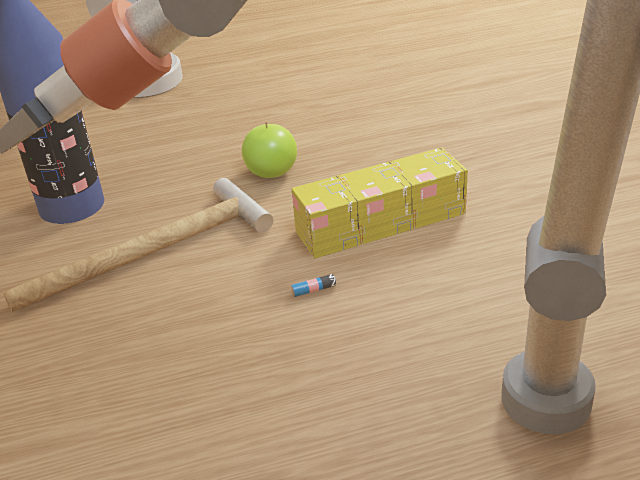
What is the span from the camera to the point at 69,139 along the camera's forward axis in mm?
1033

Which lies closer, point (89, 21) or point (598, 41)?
point (598, 41)

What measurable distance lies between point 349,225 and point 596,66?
18.11 inches

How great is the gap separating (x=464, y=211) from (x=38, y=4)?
118.0cm

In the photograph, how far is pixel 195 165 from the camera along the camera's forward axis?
1190 millimetres

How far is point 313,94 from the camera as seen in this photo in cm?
135.0

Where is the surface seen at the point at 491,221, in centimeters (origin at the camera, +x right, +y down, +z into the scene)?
(21.3, -2.3, 103.2)

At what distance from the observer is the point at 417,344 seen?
0.864 meters

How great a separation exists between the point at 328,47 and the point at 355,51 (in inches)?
2.13

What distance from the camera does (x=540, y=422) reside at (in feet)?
2.451

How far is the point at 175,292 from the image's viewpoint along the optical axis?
959 mm

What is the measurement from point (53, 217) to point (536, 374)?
65.9cm

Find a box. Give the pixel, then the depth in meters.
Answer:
(379, 201), 0.984 meters

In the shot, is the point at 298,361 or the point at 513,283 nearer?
the point at 298,361

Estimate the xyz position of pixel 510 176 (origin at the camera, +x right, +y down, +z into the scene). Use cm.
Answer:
(25.5, -8.5, 111.3)

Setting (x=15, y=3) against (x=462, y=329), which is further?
(x=15, y=3)

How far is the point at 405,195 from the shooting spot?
994 millimetres

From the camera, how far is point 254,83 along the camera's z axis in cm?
139.8
